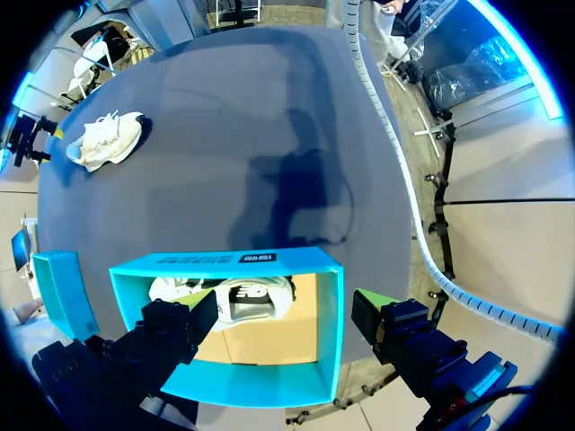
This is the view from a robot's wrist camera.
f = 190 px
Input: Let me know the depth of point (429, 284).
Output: 124.2 cm
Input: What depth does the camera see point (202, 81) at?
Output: 34.2 cm
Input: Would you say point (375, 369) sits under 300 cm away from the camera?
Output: yes
